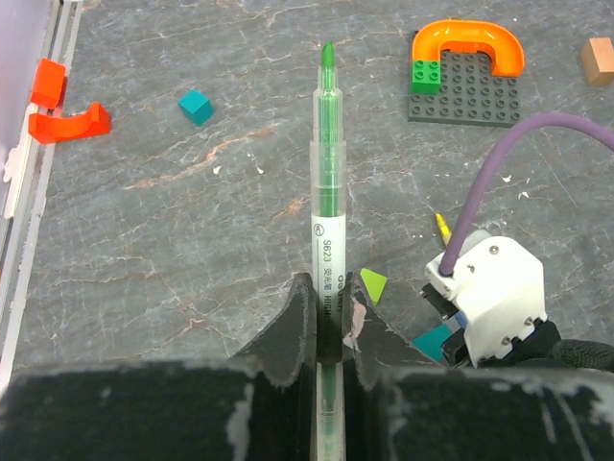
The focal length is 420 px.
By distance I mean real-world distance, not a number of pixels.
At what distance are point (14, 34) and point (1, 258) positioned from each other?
28.8 centimetres

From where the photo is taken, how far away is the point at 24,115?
0.53 metres

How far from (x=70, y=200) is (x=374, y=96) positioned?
0.35 m

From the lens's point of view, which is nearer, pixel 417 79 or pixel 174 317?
pixel 174 317

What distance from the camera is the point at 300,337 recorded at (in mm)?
91

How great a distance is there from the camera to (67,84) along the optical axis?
1.685 ft

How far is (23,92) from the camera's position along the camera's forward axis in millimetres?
553

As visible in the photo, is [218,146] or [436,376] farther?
[218,146]

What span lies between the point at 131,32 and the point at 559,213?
552 millimetres

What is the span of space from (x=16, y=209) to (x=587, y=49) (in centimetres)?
68.3

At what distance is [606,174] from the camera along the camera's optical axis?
426mm

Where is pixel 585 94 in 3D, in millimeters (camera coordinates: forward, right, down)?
(463, 329, -161)

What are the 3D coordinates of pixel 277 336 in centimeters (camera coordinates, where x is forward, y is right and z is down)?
(9.2, -0.6, 2.3)

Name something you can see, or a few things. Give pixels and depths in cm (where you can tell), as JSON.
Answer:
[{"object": "small green brick", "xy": [424, 74], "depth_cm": 45.1}, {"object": "pale green pen", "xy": [328, 173], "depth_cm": 11.2}, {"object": "orange plastic arch", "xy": [466, 43], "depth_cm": 47.0}, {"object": "purple cable", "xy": [549, 121]}, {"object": "dark grey studded baseplate", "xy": [466, 91], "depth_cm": 46.3}]

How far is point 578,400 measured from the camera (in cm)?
3.2

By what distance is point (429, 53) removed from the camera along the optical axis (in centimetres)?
46.7

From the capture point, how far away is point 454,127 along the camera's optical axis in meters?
0.46

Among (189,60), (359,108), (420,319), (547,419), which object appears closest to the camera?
(547,419)
